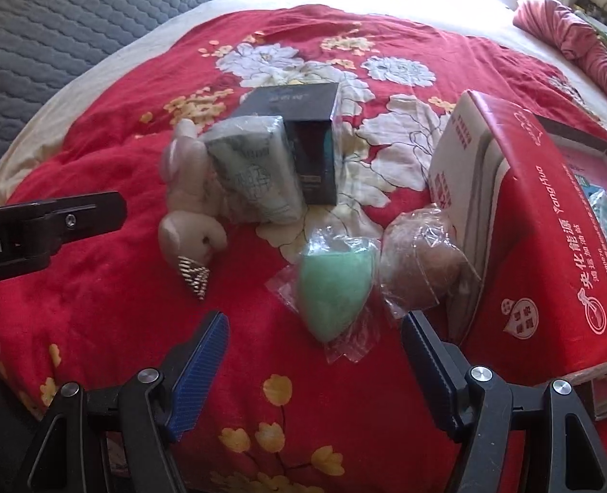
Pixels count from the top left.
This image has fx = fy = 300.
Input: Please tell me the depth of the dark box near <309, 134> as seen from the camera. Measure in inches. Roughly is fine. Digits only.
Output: 7
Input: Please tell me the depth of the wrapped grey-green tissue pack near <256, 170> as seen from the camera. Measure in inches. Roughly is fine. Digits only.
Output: 7
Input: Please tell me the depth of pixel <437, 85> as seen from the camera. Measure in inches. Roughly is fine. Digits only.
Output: 13
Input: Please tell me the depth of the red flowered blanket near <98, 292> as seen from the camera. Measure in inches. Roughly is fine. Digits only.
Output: 7
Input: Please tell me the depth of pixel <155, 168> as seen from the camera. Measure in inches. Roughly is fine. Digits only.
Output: 10
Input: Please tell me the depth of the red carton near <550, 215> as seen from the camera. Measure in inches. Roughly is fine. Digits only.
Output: 4
